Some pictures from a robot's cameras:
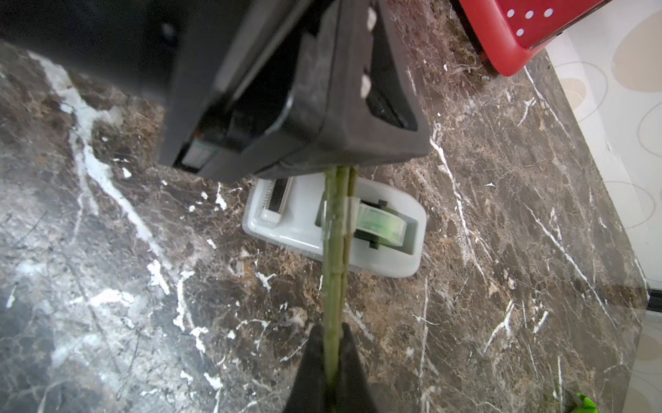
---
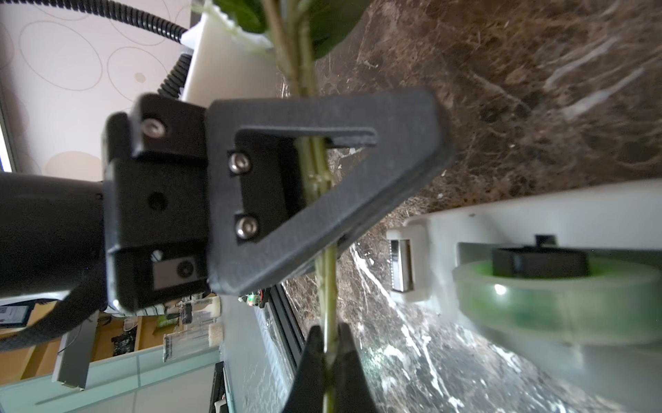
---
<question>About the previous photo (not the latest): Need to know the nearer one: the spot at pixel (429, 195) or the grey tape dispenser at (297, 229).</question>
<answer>the grey tape dispenser at (297, 229)</answer>
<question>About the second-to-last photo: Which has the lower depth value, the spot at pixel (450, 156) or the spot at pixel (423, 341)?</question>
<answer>the spot at pixel (423, 341)</answer>
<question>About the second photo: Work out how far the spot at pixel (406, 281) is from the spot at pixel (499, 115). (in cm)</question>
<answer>9.7 cm</answer>
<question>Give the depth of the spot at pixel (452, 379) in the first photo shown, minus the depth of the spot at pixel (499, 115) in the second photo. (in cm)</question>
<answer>9.5 cm</answer>
